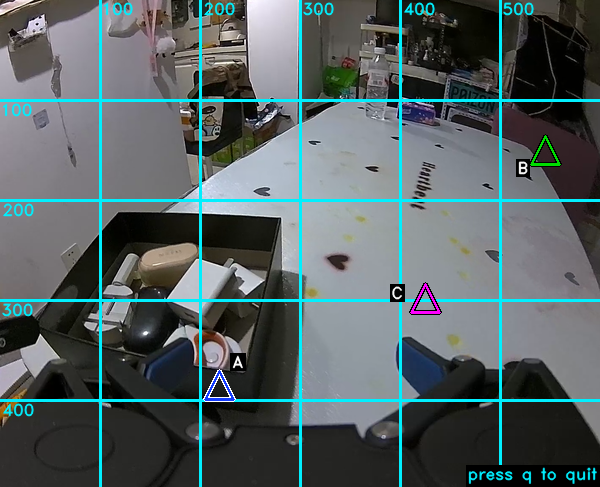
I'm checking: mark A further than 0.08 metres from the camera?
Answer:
yep
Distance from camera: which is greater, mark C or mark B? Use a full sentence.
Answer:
Of mark C and mark B, the more remote from the camera is mark B.
